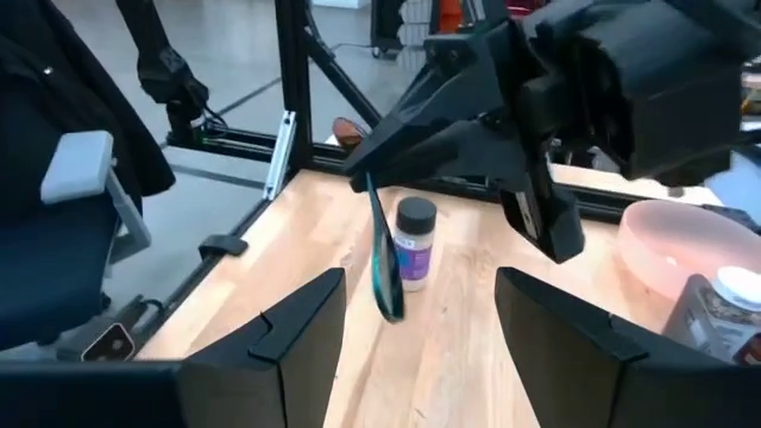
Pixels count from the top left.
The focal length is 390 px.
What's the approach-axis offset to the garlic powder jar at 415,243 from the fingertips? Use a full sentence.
Depth-wise, along the approach, the garlic powder jar at 415,243 lies in front of the fingers by 29.4cm.
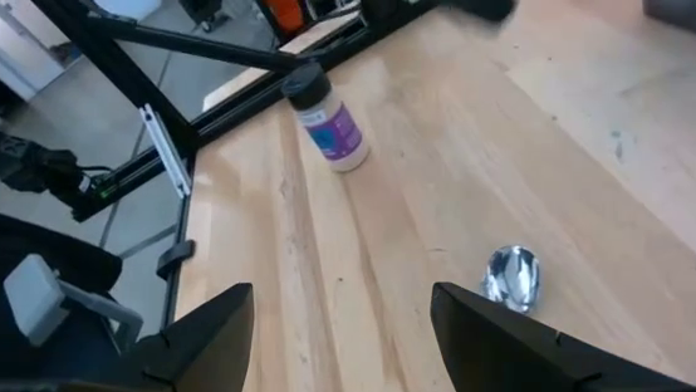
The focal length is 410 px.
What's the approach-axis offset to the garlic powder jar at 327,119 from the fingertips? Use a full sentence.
Depth-wise, along the approach, the garlic powder jar at 327,119 lies in front of the fingers by 31.4cm.
